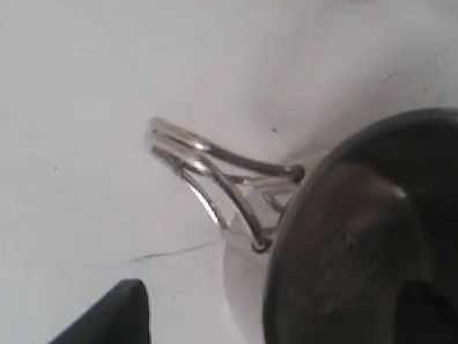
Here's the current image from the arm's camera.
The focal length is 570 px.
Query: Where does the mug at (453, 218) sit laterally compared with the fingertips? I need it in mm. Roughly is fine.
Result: Right by 55 millimeters
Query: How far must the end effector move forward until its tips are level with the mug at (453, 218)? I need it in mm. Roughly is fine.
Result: 56 millimeters
